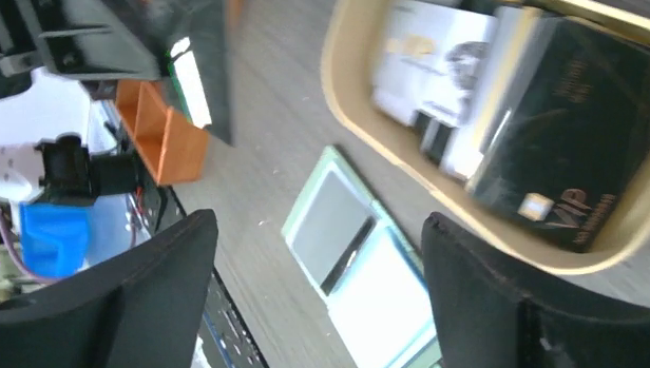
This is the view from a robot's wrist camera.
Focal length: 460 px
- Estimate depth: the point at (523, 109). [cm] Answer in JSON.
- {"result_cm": 19.1}
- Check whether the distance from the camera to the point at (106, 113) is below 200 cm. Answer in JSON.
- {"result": true}
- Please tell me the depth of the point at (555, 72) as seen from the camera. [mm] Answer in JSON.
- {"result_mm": 180}
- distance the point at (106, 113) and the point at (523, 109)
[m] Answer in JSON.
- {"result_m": 0.769}
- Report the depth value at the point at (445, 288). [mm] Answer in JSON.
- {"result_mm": 122}
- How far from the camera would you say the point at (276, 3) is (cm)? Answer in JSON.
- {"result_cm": 38.2}
